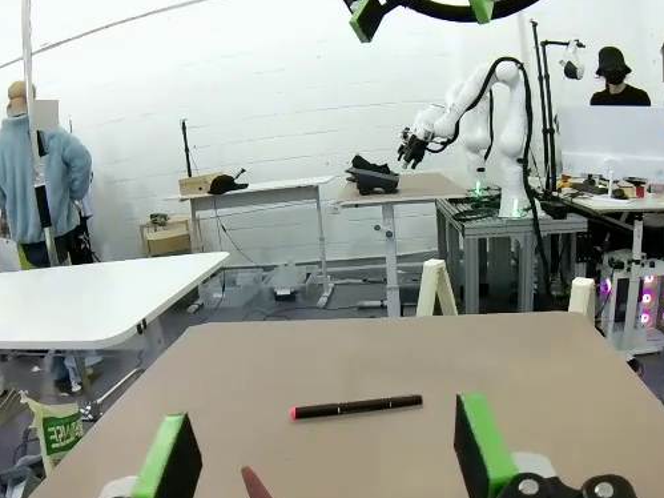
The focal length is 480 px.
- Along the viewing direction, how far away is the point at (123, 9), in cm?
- 394.9 cm
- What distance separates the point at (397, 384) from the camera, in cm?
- 51.5 cm
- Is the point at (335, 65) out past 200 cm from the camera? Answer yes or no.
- yes
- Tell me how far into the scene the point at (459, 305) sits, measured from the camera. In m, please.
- 2.585 m
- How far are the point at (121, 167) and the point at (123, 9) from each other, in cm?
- 156.2 cm
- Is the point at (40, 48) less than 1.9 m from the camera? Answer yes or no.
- no
